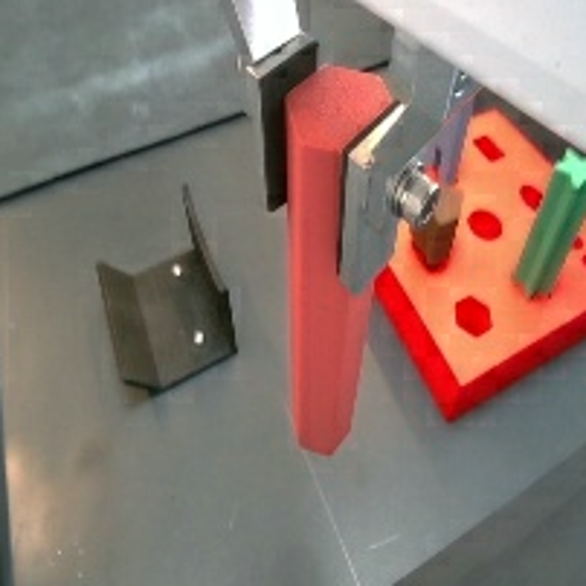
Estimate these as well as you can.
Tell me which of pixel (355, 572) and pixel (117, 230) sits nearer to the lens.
pixel (355, 572)
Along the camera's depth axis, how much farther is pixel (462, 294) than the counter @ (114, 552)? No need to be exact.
approximately 2 inches
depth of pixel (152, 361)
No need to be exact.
approximately 17 inches
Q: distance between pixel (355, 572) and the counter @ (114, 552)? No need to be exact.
approximately 8 inches
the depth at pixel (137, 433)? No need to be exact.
approximately 16 inches
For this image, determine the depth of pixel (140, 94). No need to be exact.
approximately 24 inches
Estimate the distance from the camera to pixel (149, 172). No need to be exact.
approximately 23 inches
